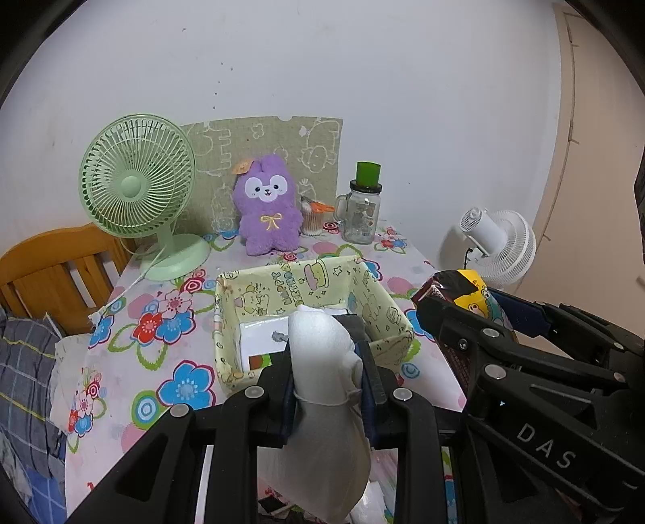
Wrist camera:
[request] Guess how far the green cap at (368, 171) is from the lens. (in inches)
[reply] 19.0 inches
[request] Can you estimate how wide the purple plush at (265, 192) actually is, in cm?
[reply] 12.2 centimetres
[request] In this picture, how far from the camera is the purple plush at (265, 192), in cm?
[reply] 47.8 centimetres
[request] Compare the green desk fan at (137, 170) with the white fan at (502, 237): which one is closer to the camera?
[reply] the green desk fan
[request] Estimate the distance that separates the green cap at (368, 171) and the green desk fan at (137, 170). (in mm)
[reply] 435 millimetres
